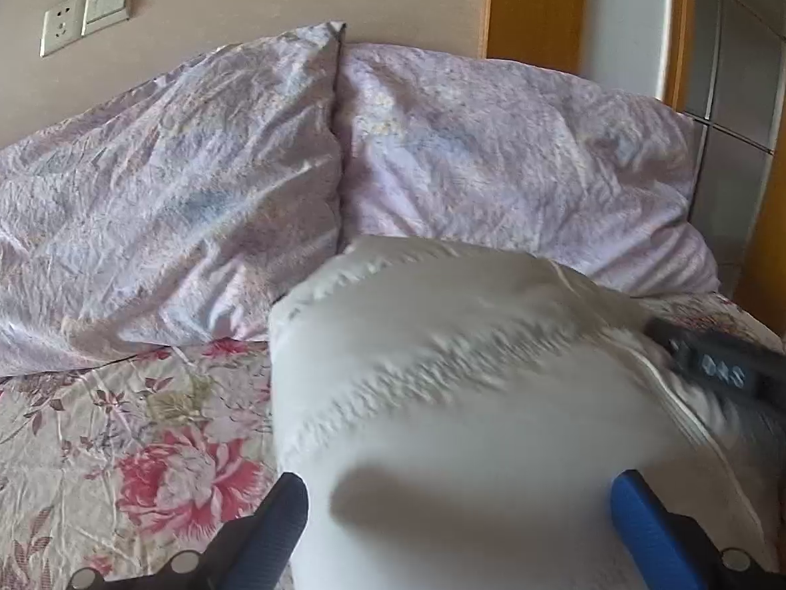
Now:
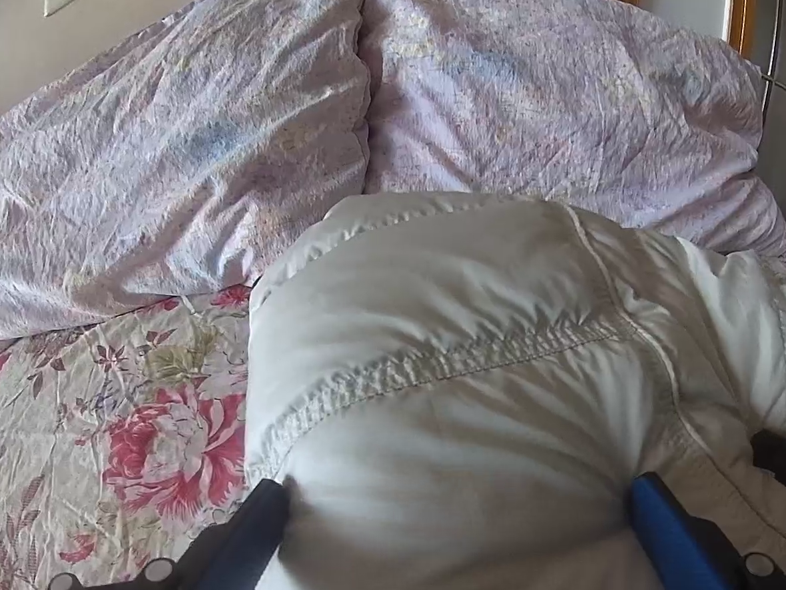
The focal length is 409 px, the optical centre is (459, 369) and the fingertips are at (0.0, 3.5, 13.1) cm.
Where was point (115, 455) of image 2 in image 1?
[128, 487]
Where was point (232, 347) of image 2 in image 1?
[228, 392]
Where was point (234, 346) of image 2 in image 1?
[229, 392]
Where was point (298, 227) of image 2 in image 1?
[282, 287]
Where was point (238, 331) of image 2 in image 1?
[232, 379]
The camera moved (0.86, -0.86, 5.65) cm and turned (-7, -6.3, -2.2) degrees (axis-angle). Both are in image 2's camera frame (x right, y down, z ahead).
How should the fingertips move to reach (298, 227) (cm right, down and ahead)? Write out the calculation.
Match in image 1: (282, 287)
Lens distortion: large, but it has little effect on this depth
Corrected for the turn = (282, 287) rotated by (7, 6.3, 2.2) degrees = (333, 232)
Parallax in x = 333 - 298 = 35 px
Pixels from centre = 333 - 459 = -126 px
Depth = (focal length * move right - pixels from centre * move ahead) / parallax = (409 * 0.86 - (-126) * 5.65) / 35 = (351.74 - (-711.9)) / 35 = 1063.64 / 35 = 30.4 cm
Right of the camera: about -13.2 cm
Down from the camera: about -11.6 cm
From the fingertips = (right, down, depth) - fingertips = (-13.2, -11.6, 30.4) - (0.0, 3.5, 13.1) = (-13.2, -15.1, 17.3) cm
Between the fingers? no
